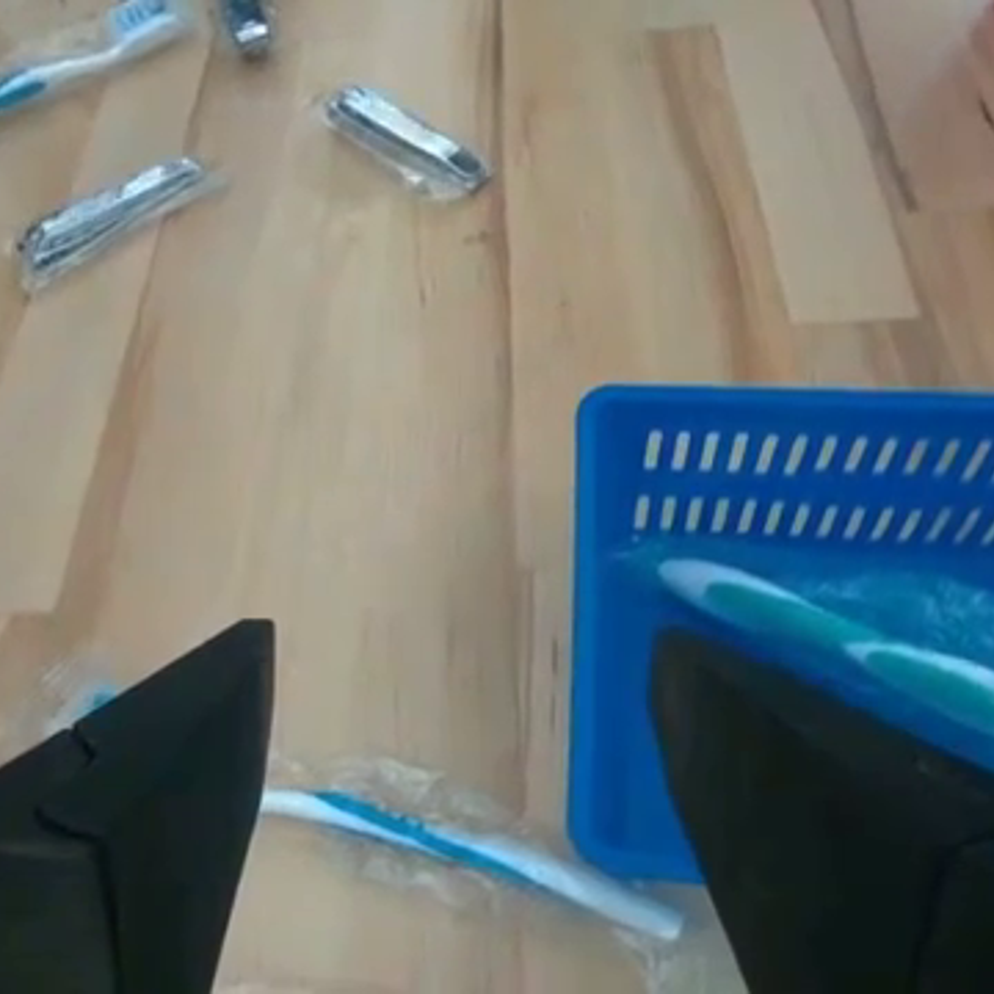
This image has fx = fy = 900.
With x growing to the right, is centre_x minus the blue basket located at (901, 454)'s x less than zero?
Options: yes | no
yes
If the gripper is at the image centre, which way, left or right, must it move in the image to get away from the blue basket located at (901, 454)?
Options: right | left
left
